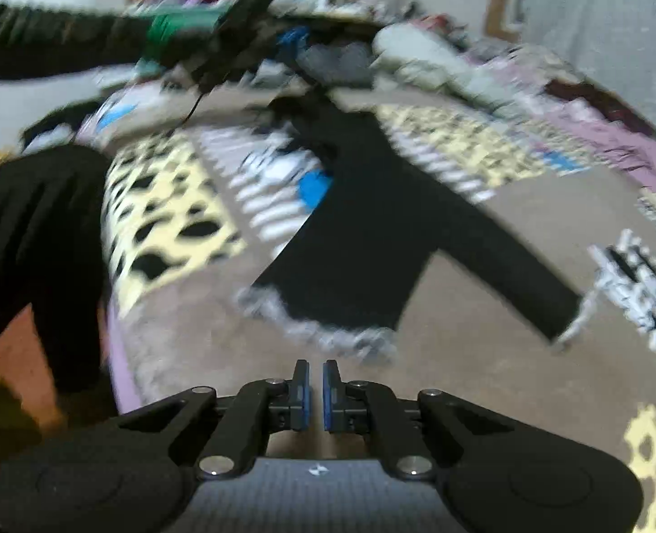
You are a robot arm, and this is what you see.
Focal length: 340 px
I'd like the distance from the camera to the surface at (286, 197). 30.6 cm.
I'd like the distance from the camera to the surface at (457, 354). 19.8 cm.
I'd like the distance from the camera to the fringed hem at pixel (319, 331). 20.1 cm.
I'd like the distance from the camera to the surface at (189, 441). 6.4 cm.
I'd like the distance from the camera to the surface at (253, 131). 41.7 cm.
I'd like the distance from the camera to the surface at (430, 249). 27.3 cm.
